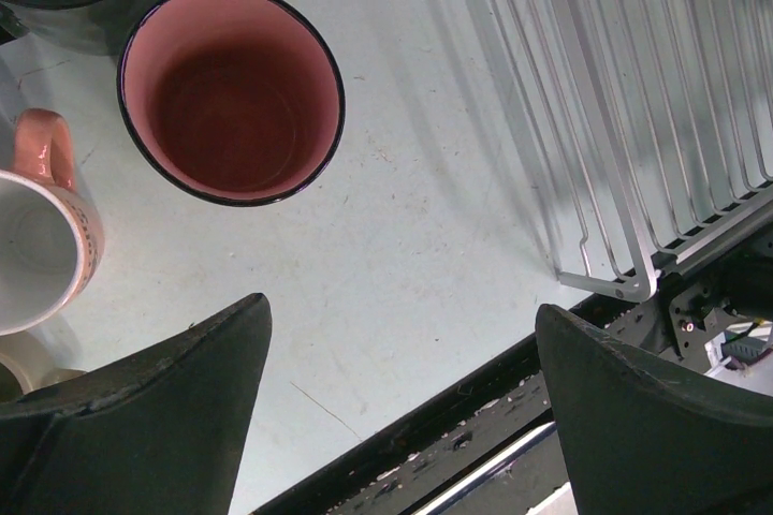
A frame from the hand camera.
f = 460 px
1. Compared to the pink mug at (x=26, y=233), does the pink cup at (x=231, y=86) lie to the left or the right in this wrist-camera image?
right
2. To reach the pink mug in this image, which way should the pink cup go vertically?
down
